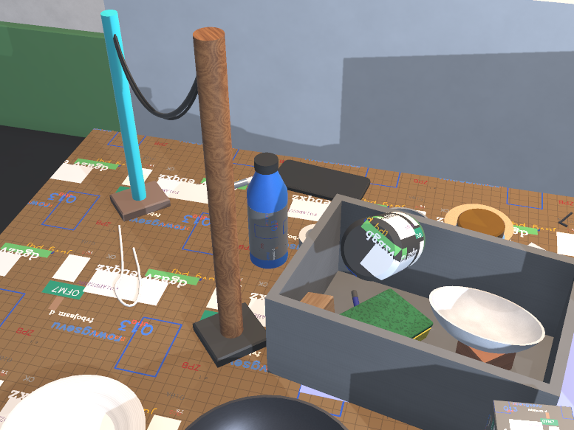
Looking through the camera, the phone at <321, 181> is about 111.7 centimeters away.
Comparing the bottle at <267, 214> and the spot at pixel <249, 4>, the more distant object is the spot at pixel <249, 4>.
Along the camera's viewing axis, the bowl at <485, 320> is 84.5 centimeters out.
